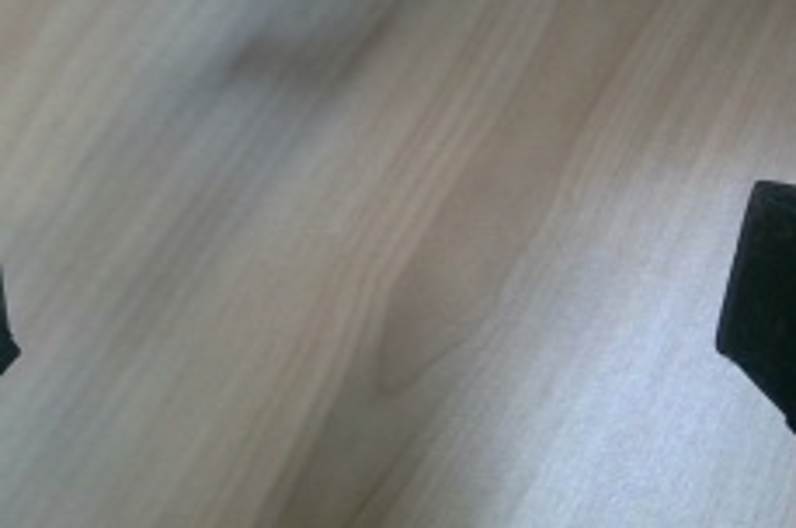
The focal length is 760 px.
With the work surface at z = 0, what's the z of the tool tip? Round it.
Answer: 3 inches.
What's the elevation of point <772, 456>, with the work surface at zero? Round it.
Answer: 0 inches.
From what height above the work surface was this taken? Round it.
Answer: 7 inches.
